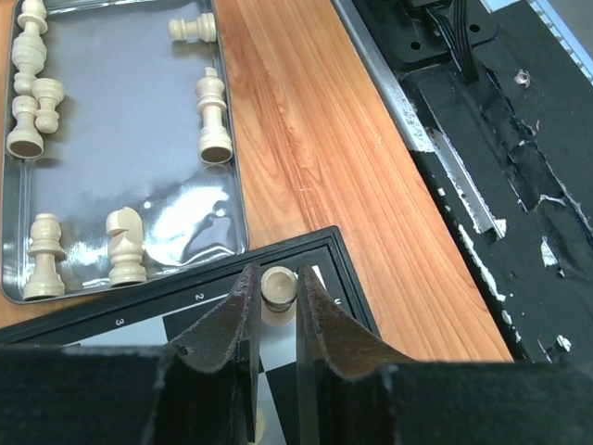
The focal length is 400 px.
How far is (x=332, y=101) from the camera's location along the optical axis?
0.771ft

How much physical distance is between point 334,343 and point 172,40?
231 millimetres

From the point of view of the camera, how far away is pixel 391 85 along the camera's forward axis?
241 mm

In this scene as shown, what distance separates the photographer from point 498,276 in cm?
20.4

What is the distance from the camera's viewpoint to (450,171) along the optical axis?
0.223 meters

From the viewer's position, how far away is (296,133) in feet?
0.745

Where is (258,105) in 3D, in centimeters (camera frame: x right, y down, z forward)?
(-2.2, -6.8, 23.2)

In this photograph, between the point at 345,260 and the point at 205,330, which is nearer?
the point at 205,330

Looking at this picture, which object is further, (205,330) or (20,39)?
(20,39)

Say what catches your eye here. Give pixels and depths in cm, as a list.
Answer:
- silver tray [126, 121]: 22.5 cm
- pale pawn [278, 290]: 14.5 cm

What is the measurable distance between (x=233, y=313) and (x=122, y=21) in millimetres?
234

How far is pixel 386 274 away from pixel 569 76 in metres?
0.168

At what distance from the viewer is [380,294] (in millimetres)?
198

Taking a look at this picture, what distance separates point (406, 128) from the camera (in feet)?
0.759

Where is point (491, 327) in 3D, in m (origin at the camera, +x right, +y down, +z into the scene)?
(0.094, 0.051, 0.195)

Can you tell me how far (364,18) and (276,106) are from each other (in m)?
0.087

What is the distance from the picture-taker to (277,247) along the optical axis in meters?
0.182
